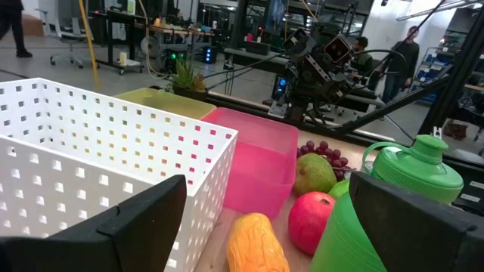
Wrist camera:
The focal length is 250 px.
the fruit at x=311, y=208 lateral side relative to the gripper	right
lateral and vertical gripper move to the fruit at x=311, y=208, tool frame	right: 2.7 inches and down: 4.8 inches
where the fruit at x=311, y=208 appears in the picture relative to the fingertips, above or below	below
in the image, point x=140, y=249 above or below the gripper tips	below
